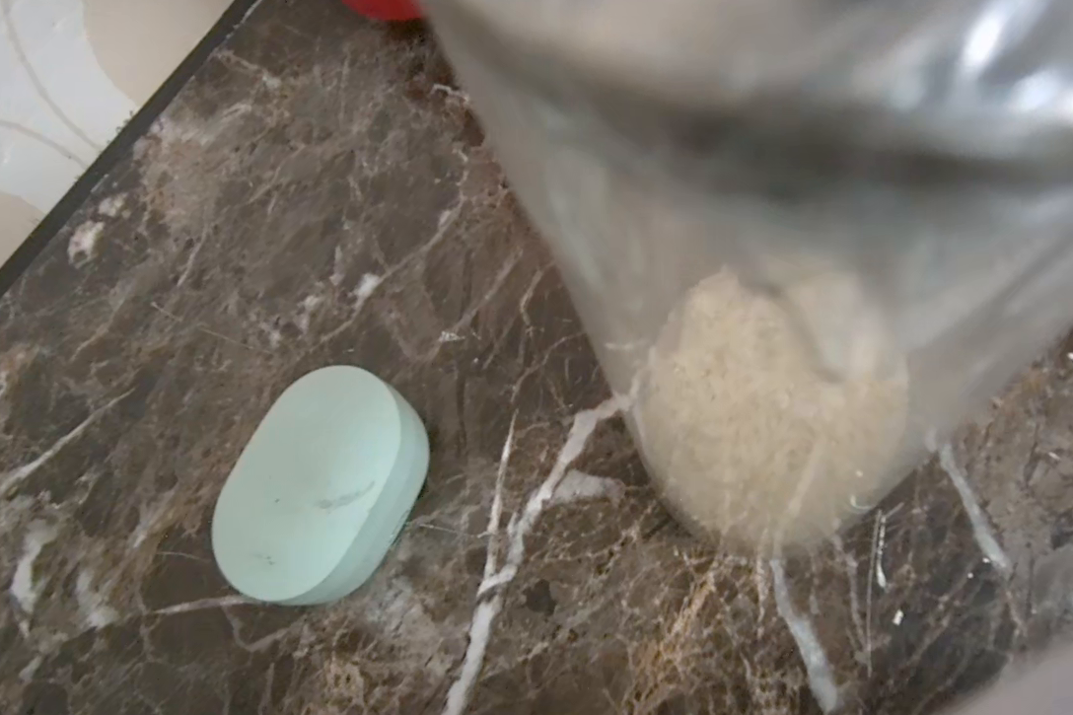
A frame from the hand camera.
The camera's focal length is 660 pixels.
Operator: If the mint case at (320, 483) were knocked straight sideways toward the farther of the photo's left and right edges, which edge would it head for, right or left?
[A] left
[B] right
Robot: B
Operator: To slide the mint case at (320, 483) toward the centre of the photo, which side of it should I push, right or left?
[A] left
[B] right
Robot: A
